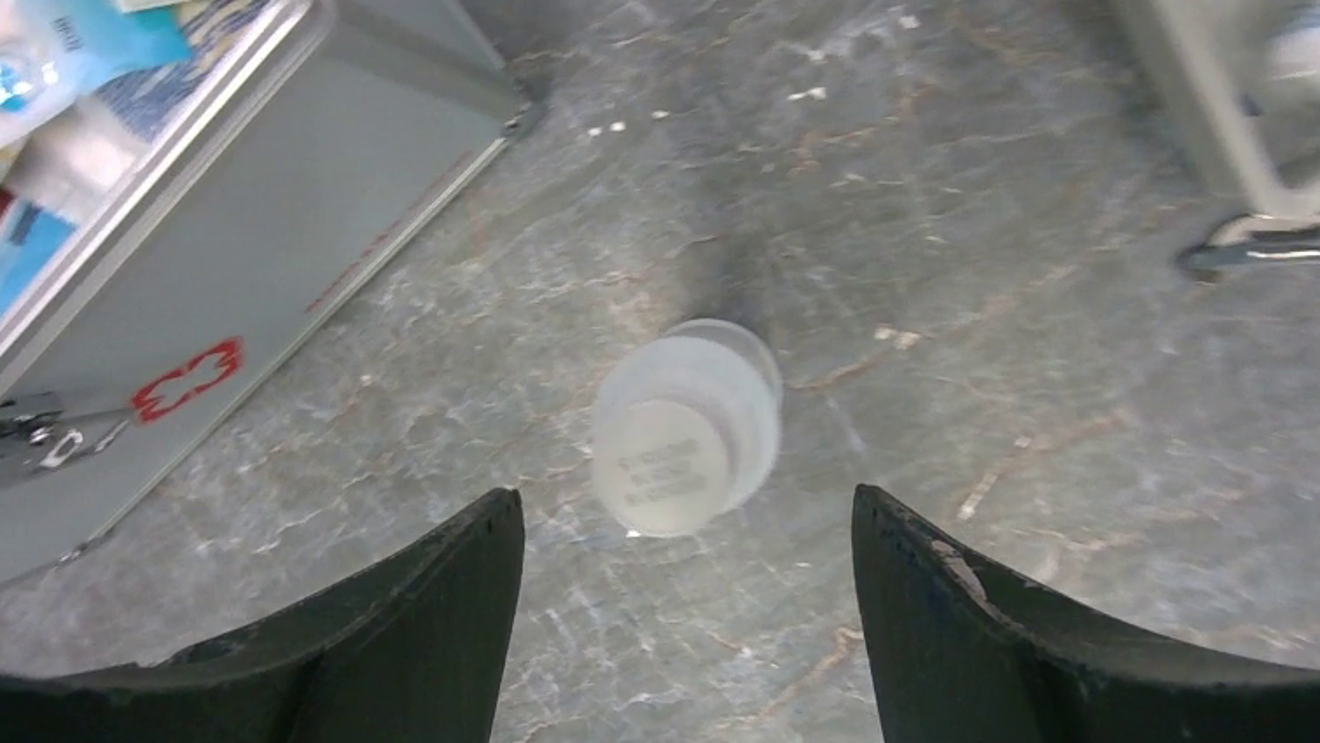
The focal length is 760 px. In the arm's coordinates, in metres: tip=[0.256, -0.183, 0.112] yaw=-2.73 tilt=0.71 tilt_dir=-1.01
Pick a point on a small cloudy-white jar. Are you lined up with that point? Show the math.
Small cloudy-white jar: at (686, 429)
Where the gripper would land if lowered straight down: (684, 504)
Gap right in the picture: about 0.000 m
Gap up in the picture: about 0.015 m
Picture right, in the arm's axes = (cos(yaw), sin(yaw)) = (cos(-2.73), sin(-2.73)) = (-0.916, -0.400)
Picture up, in the arm's axes = (-sin(yaw), cos(yaw)) = (0.400, -0.916)
Move = gap right * picture right + gap up * picture up = 0.000 * (-0.916, -0.400) + 0.015 * (0.400, -0.916) = (0.006, -0.014) m
Goal = tip + move = (0.256, -0.183) + (0.006, -0.014) = (0.262, -0.197) m
Length of the move = sqrt(0.006^2 + (-0.014)^2) = 0.015 m
Lined up (within 0.02 m)? 0.015 < 0.02, so yes
